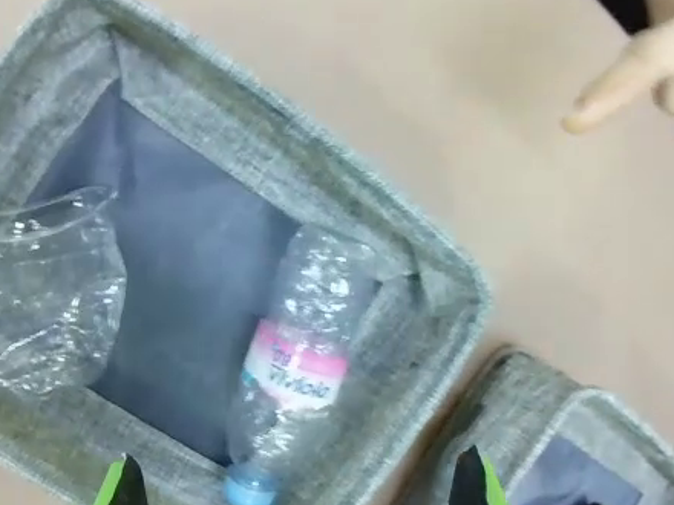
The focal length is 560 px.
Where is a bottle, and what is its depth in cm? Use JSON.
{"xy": [296, 363], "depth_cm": 29.4}
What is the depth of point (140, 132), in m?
0.305
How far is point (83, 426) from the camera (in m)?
0.329
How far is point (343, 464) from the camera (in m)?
0.332
